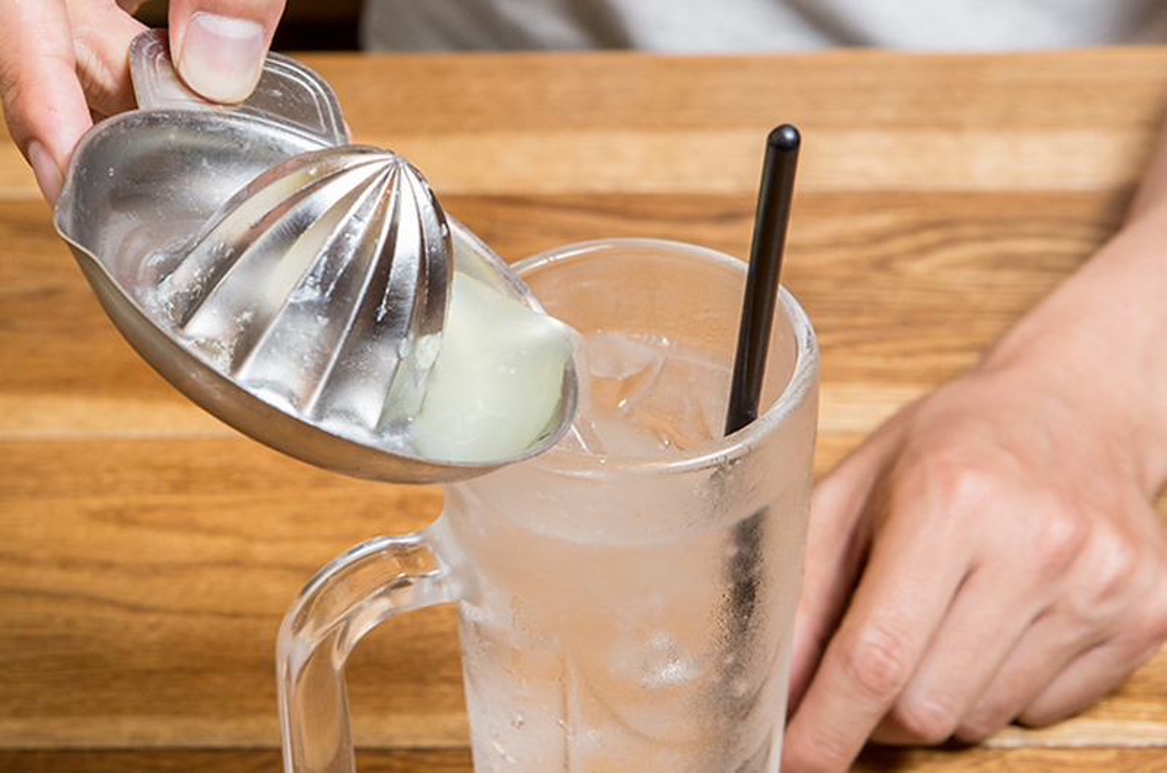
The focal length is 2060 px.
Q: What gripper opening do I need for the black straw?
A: 0.7 cm
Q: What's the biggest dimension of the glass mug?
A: 15.2 cm
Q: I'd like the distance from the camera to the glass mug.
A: 46.6 cm
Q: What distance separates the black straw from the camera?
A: 45.7 cm
